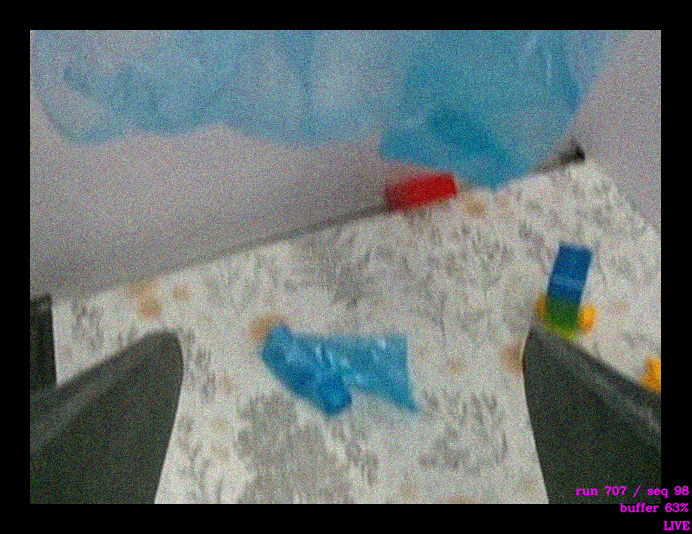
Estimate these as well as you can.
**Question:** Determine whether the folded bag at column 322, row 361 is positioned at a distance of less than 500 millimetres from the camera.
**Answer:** nope

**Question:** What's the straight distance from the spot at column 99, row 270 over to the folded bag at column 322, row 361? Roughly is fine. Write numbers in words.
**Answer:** three hundred twenty-six millimetres

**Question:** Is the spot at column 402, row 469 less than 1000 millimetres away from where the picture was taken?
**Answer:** yep

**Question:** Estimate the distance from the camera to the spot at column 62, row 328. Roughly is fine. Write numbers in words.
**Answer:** seven hundred sixty-two millimetres

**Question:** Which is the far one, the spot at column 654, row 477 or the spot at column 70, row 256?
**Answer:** the spot at column 70, row 256

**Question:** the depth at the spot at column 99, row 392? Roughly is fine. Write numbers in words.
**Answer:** one hundred six millimetres

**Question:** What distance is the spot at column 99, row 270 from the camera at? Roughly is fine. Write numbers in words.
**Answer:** eight hundred thirty-eight millimetres

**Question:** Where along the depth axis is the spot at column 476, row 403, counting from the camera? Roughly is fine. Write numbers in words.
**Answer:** six hundred eighty-one millimetres

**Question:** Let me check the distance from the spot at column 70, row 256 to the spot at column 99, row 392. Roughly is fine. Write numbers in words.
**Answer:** seven hundred fifty-seven millimetres

